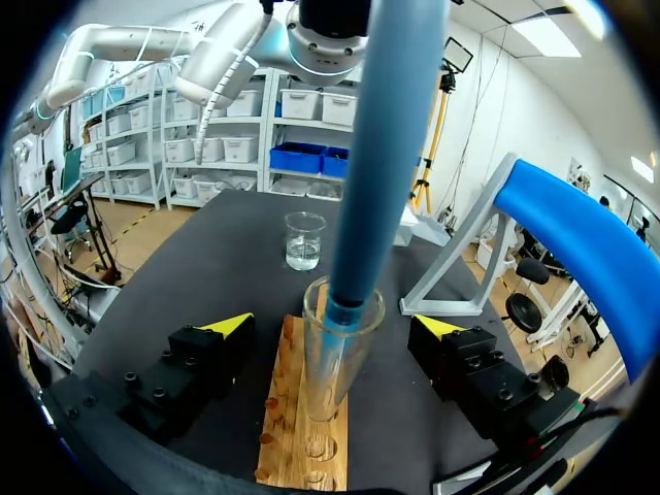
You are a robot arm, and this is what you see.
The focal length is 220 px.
Input: Given the spot at [493, 290] and the spot at [493, 277], return the one farther from the camera.
Output: the spot at [493, 290]
Input: How far is the spot at [392, 408] from the spot at [493, 290]? Round it.
Output: 203 cm
Input: Check which of the spot at [289, 220] and the spot at [231, 293] is farther from the camera.
Output: the spot at [289, 220]
Input: In this picture, how far from the camera is the spot at [240, 178]? Round it.
Output: 192 cm
Input: What is the distance between the camera and the spot at [473, 178]? Round it.
Output: 216 cm
Input: Quick one: depth of the spot at [392, 408]? Round it.
Output: 18 cm
Input: The spot at [240, 178] from the spot at [473, 178], distance? Round it.
Output: 261 cm
